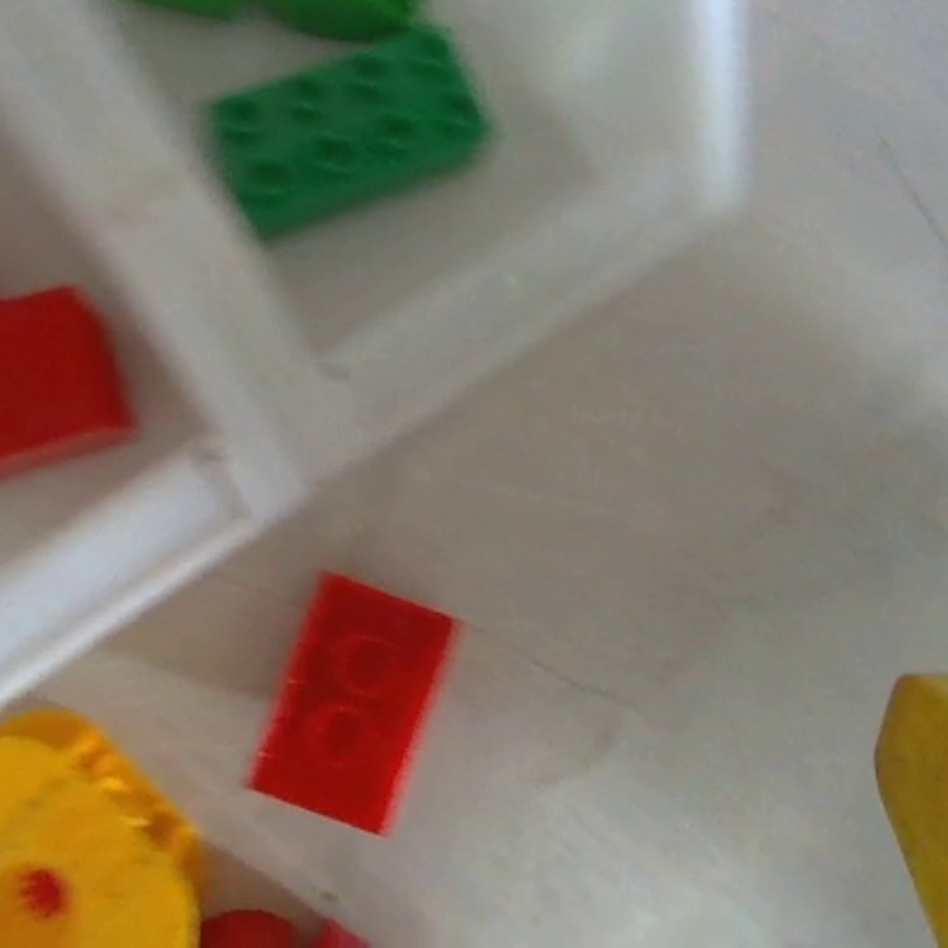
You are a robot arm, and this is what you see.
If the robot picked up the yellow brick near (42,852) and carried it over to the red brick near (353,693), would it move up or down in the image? up
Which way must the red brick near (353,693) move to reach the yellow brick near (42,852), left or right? left
